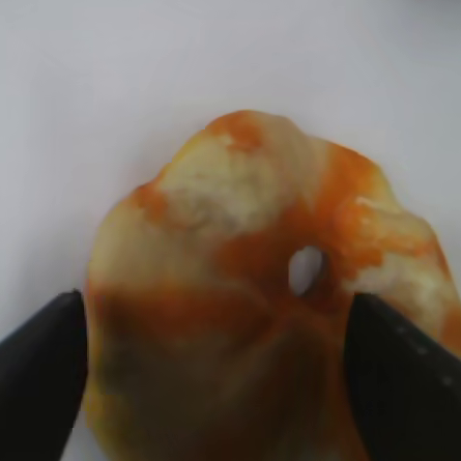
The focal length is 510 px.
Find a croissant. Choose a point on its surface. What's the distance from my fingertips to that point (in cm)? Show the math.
Where the fingertips would meet: pixel (217, 335), depth: about 12.0 cm
Croissant: pixel (268, 276), depth: about 12.4 cm
Ahead = object depth - fingertip depth = 12.4 - 12.0 = 0.4 cm
Right of the fingertips: about 1.3 cm
Down from the fingertips: about -1.3 cm
Total distance = sqrt(ahead^2 + right^2 + down^2) = sqrt(0.4^2 + 1.3^2 + (-1.3)^2) = 1.9 cm
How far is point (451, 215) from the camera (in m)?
0.157
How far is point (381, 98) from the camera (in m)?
0.151
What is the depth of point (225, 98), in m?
0.146
